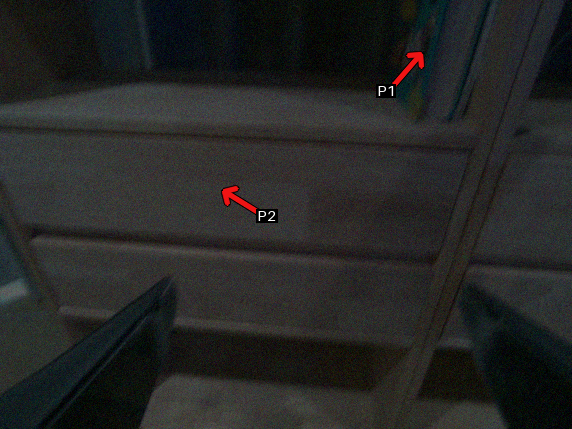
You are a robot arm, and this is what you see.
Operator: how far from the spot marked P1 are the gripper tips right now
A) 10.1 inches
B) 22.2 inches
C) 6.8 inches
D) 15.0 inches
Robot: D
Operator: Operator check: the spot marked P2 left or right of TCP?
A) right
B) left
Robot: B
